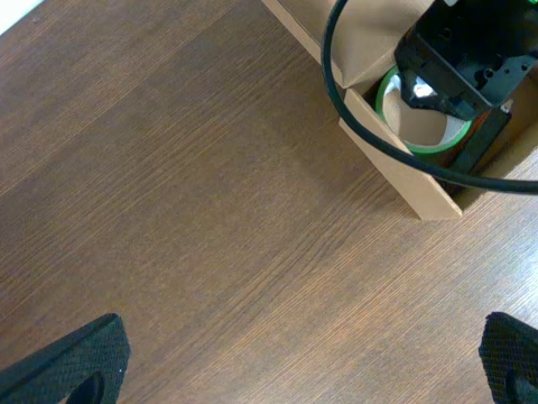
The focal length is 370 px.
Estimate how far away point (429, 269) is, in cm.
37.3
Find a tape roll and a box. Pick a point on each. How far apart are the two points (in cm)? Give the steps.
Tape roll: at (432, 130), depth ≈ 37.1 cm
Box: at (377, 20), depth ≈ 28.7 cm
Offset in the image plane ≈ 10.1 cm
Depth offset = 37.1 − 28.7 = 8.4 cm
Straight-line distance = √(offset in the image plane² + depth offset²) = √(10.1² + 8.4²) = 13.1 cm
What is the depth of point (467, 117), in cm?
22.9
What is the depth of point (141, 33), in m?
0.399
